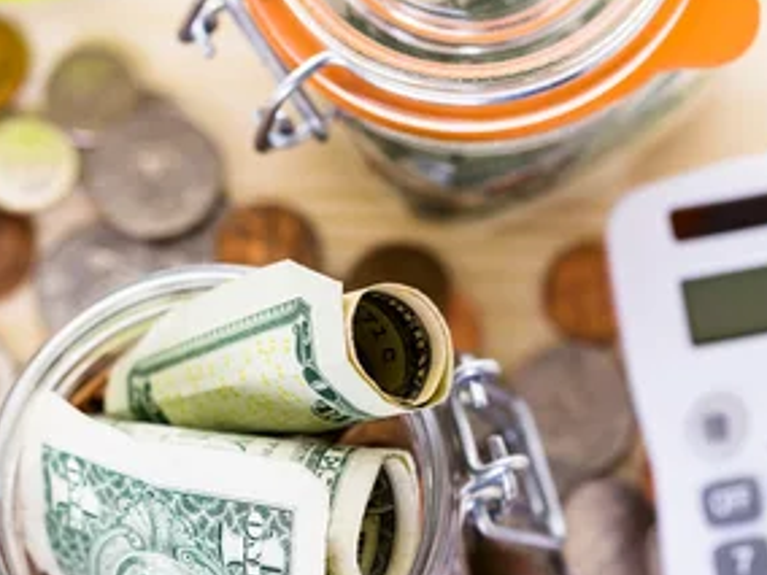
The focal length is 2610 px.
Question: What's the distance from my viewpoint to the us one dollar bill at x=220, y=522 (meters)?
Answer: 0.376

Question: What's the distance from my viewpoint to the point at x=49, y=452 (meters)?
Answer: 0.394

Question: What's the distance from my viewpoint to the point at x=503, y=249 (meters)?
Answer: 0.468

